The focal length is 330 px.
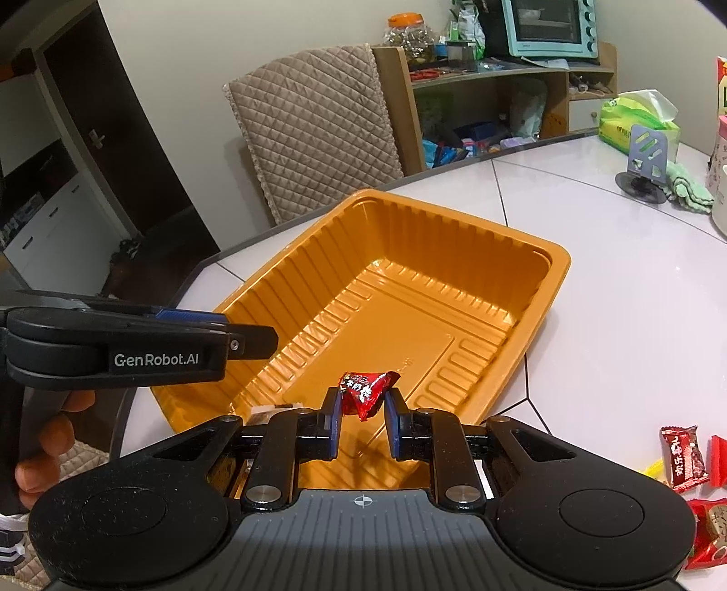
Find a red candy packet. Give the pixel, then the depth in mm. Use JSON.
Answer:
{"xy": [367, 393], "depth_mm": 138}

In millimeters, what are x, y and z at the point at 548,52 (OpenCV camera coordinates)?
(626, -884, 758)

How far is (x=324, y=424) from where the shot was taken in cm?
9.7

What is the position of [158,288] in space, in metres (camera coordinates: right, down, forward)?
(-1.283, -0.164, 1.862)

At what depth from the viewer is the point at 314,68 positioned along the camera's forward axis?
76.9 centimetres

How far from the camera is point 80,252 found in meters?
1.77

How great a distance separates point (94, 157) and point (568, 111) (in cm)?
315.8

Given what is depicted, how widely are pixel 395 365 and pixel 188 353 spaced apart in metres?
0.18

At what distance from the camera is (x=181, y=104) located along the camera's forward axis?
872mm

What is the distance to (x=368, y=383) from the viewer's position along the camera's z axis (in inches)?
5.60

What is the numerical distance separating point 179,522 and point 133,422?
34.0 cm

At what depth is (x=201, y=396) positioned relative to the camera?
254mm

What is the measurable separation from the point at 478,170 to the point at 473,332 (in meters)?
0.30

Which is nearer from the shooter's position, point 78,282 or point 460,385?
point 460,385

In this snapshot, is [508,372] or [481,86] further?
[481,86]

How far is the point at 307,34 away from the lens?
0.82 metres

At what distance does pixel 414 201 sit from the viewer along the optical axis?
0.30 metres

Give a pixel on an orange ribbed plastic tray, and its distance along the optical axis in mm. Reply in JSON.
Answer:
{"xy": [454, 213], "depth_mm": 272}

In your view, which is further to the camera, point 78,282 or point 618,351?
point 78,282
